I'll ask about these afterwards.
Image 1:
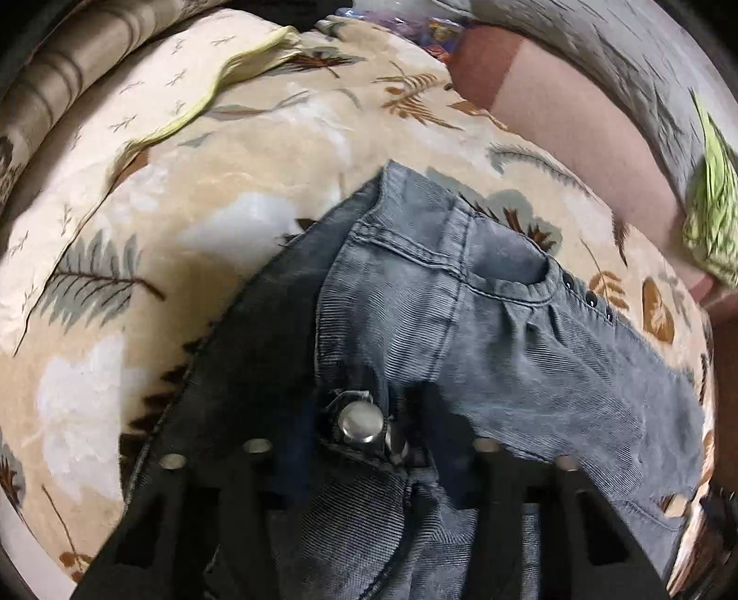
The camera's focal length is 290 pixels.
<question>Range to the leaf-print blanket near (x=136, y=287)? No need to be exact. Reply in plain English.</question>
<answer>It's 4 inches away.</answer>
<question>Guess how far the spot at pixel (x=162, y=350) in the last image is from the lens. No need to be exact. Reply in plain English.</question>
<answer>Looks like 4 inches.</answer>
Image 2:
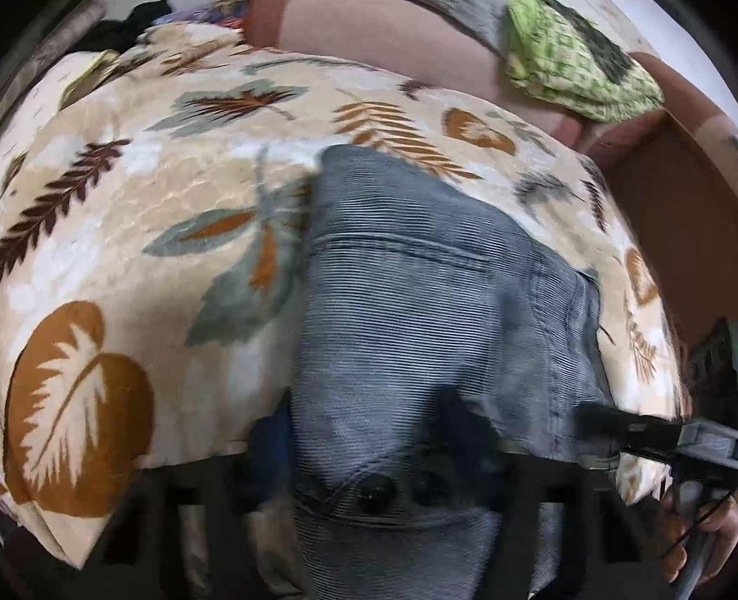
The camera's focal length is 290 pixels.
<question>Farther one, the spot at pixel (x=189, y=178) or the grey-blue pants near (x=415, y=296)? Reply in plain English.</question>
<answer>That's the spot at pixel (x=189, y=178).</answer>
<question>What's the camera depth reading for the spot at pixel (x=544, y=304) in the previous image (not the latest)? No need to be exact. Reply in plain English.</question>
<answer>About 6 inches.</answer>
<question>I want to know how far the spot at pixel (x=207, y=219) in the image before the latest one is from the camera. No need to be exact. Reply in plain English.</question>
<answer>That's 4 inches.</answer>
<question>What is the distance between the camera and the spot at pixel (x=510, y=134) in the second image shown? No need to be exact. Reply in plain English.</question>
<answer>It's roughly 15 inches from the lens.</answer>
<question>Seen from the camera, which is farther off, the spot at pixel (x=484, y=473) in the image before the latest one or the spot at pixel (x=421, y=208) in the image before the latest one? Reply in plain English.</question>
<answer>Farther: the spot at pixel (x=421, y=208) in the image before the latest one</answer>
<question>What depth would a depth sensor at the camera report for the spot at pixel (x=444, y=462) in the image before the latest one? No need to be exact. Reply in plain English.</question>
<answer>I'd say 3 inches.</answer>
